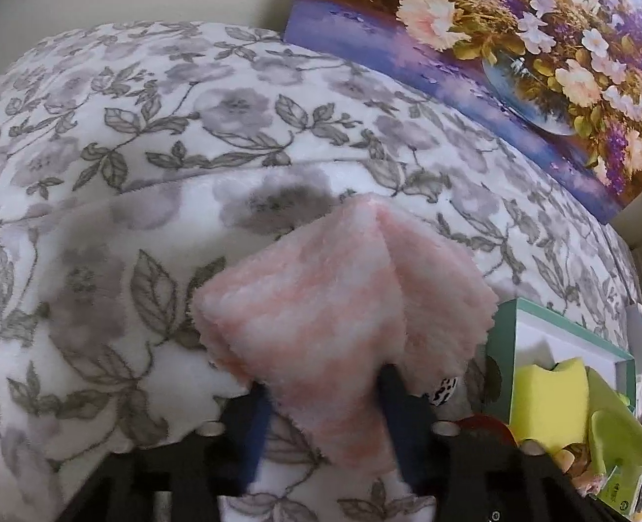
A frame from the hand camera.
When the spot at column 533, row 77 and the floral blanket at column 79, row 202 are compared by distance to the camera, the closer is the floral blanket at column 79, row 202.
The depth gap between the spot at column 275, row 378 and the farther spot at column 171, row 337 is 42mm.
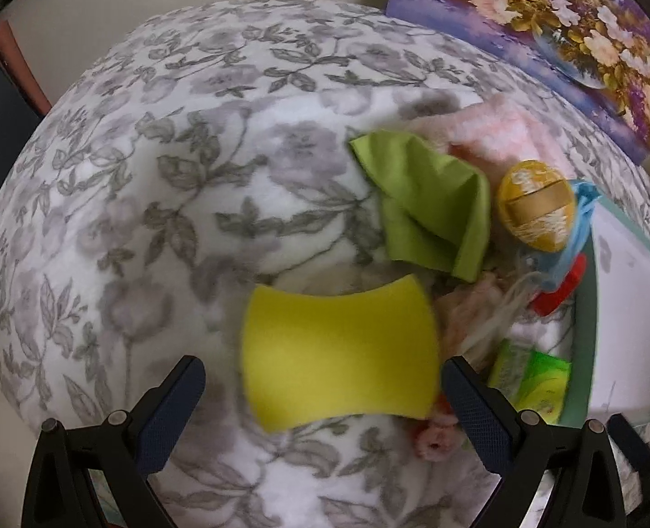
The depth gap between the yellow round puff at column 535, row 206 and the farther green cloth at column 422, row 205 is 50mm.
